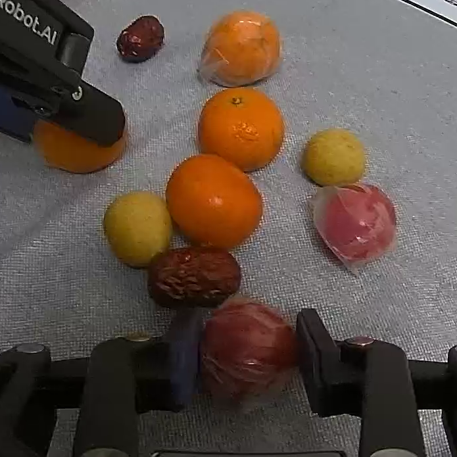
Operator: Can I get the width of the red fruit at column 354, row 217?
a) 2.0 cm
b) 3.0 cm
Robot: b
